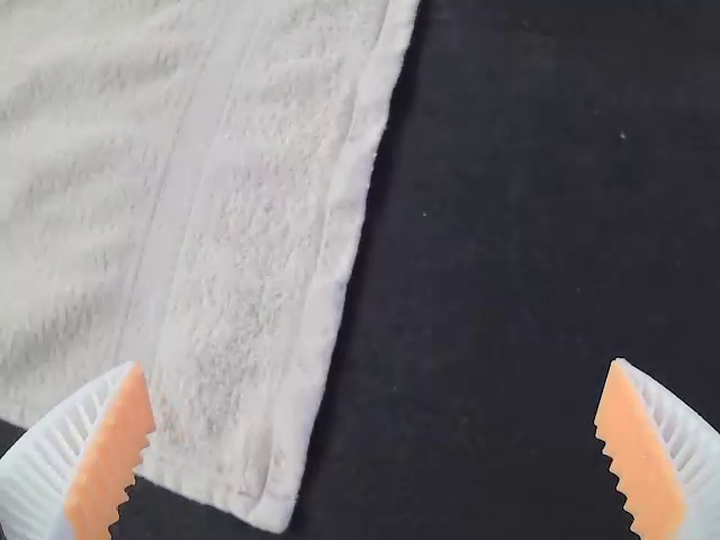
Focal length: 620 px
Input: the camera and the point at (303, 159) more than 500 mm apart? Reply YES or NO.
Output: NO
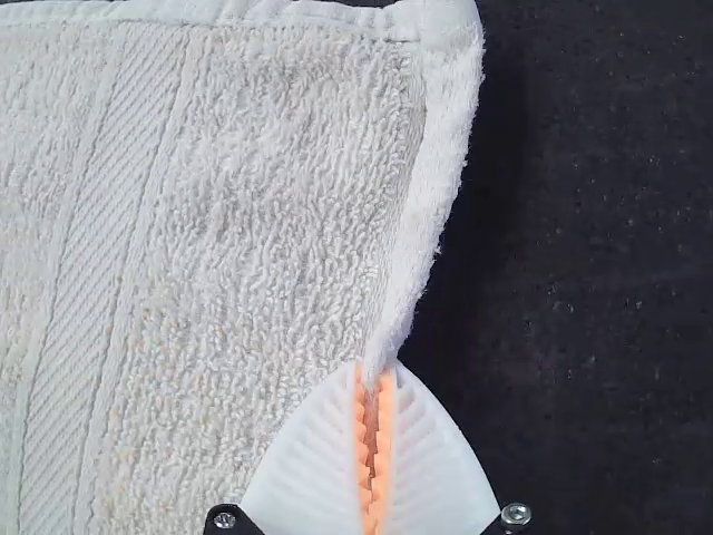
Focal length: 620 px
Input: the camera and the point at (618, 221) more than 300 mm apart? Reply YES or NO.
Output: NO
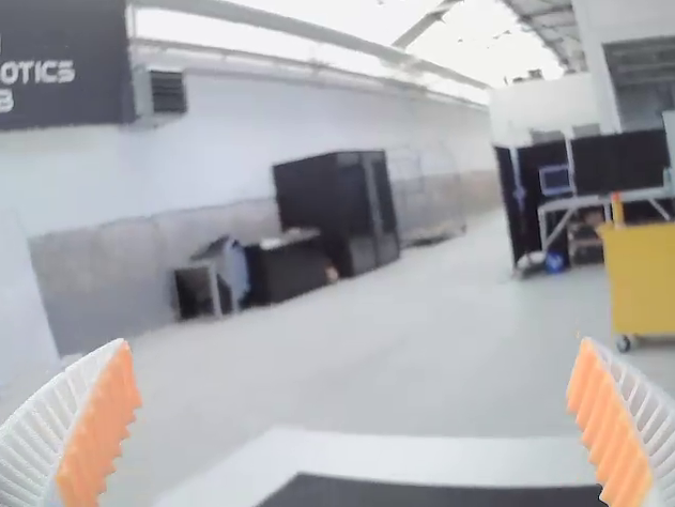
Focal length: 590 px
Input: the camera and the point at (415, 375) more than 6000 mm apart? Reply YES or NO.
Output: NO
